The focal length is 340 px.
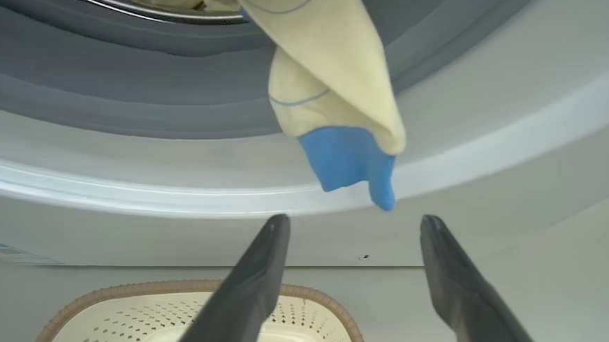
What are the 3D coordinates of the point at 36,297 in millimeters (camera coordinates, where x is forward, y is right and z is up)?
(455, -331, -157)

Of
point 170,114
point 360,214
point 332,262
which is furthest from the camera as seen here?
point 332,262

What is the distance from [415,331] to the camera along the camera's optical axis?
17.79 inches

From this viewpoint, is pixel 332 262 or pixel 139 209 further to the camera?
pixel 332 262

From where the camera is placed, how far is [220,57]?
7.68 inches

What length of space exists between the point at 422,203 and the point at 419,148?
0.165 ft

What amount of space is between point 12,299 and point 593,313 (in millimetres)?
812

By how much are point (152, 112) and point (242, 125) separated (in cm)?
4.8

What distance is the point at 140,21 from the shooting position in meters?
0.214

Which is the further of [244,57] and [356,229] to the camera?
[356,229]

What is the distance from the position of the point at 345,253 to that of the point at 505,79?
263mm

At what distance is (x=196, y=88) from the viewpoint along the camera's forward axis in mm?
191

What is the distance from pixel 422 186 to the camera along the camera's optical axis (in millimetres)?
213

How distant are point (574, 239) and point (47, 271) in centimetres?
77.8

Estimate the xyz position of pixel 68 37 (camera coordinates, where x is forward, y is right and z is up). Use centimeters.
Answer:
(22.0, -14.1, 8.0)

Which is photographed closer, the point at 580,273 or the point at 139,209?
the point at 139,209

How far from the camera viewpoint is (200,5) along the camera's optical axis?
0.688ft

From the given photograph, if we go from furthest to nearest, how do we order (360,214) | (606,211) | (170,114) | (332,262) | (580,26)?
(606,211)
(332,262)
(360,214)
(170,114)
(580,26)

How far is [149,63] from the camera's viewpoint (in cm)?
20.4

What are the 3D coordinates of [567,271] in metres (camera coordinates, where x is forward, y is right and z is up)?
(0.495, 0.422, -0.164)

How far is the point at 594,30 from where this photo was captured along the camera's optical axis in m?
0.117

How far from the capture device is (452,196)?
21.7 centimetres

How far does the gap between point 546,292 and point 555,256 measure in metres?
0.065
